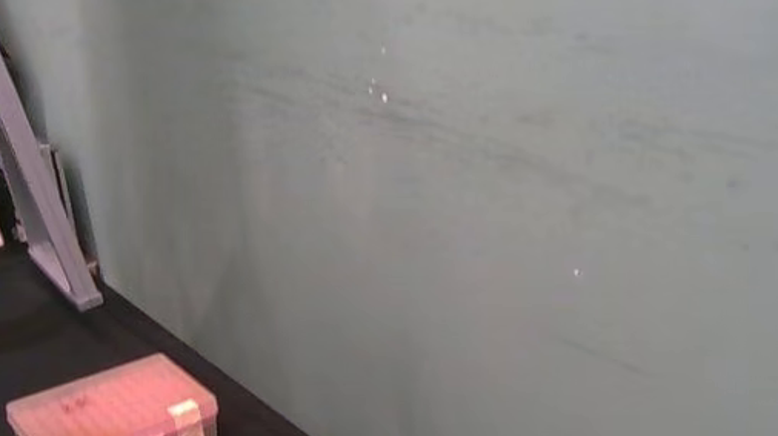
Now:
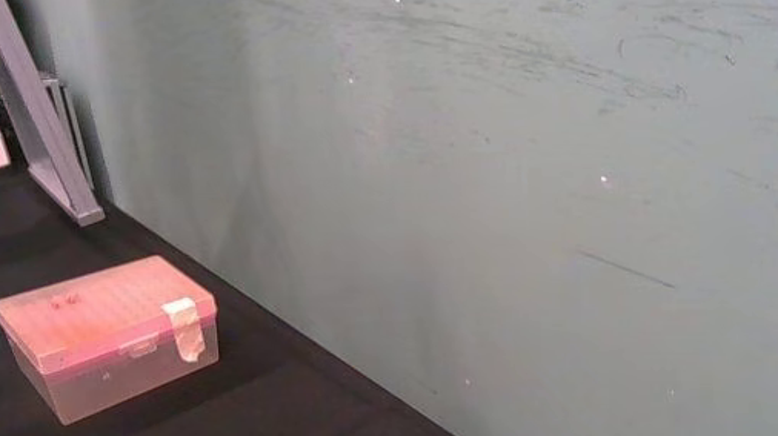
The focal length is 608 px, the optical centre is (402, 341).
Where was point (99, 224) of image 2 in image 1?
[97, 309]
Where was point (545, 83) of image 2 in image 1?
[521, 183]
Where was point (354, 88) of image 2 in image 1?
[342, 174]
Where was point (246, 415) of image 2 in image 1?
out of view
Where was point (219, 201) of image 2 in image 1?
[206, 269]
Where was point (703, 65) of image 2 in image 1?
[663, 178]
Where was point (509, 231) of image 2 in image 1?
[488, 313]
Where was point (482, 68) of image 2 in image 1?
[463, 165]
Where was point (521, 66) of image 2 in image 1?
[500, 167]
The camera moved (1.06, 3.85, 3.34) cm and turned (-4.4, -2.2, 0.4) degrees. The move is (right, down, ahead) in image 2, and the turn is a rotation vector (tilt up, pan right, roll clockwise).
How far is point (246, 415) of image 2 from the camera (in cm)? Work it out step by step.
Same point in image 1: out of view, so can't triangulate
Depth ≈ 39.3 cm
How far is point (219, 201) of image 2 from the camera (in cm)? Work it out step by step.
Same point in image 1: (206, 269)
Lens distortion: small
With the camera's turn undone = (206, 269) rotated by (4.4, 2.2, -0.4) degrees = (229, 224)
Disparity in y = 224 − 201 = 23 px
Pixels from centre = 224 − 341 = -117 px
Depth = (focal length × move down − pixels from centre × move ahead) / disparity = (608 × 3.85 − (-117) × 3.34) / 23 = (2340.8 − (-390.78)) / 23 = 2731.58 / 23 = 118.8 cm
